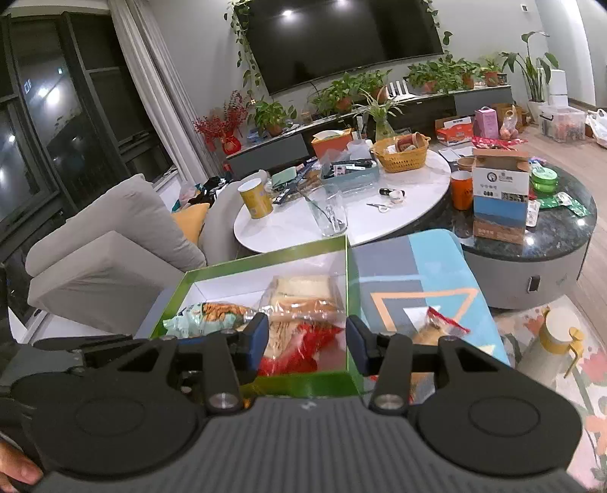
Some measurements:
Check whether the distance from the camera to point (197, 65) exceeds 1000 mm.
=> Yes.
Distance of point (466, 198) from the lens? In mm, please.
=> ~702 mm.
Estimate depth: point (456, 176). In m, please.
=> ~0.701 m.
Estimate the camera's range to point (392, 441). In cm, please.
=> ~4.2 cm.
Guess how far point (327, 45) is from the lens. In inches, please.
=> ~73.4 in.
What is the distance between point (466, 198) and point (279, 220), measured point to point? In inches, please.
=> ~22.4 in.
